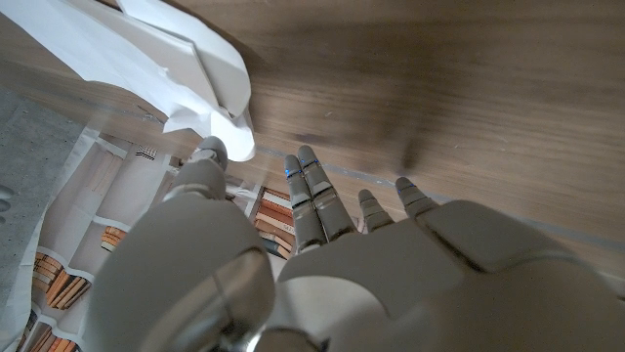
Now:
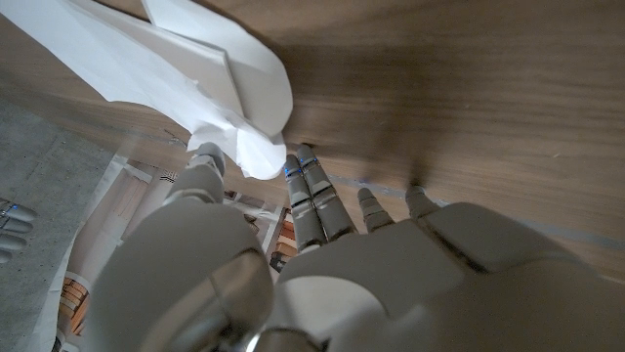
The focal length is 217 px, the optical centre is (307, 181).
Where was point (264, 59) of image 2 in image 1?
[226, 51]
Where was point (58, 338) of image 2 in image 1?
[33, 311]
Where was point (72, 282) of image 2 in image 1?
[45, 256]
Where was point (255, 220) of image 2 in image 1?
[234, 198]
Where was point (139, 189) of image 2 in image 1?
[113, 164]
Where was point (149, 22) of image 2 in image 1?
[121, 11]
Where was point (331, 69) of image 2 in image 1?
[282, 66]
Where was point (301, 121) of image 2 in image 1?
[264, 107]
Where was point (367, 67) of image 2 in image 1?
[309, 67]
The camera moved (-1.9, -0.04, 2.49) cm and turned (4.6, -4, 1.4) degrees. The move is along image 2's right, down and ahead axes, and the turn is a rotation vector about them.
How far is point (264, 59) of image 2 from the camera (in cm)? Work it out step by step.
In image 1: (226, 51)
Lens distortion: small, but non-square pixels can throw off triangulation
Estimated depth: about 11.2 cm
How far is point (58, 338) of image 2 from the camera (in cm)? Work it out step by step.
In image 1: (33, 311)
Lens distortion: small, but non-square pixels can throw off triangulation
Estimated depth: about 65.5 cm
